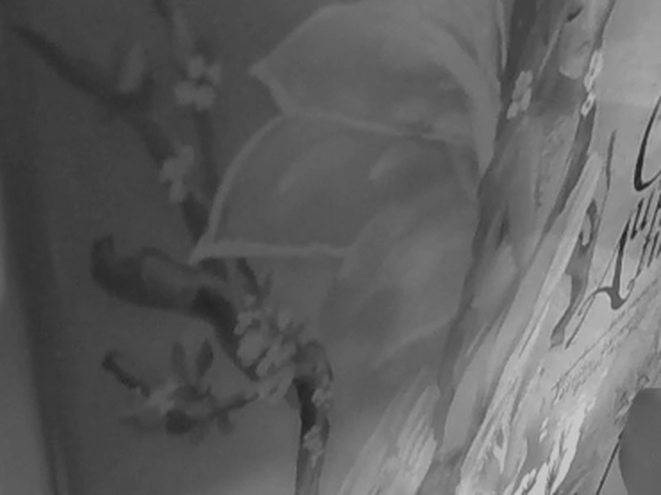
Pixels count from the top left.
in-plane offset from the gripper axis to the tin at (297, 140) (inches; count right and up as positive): 0.1, 1.7
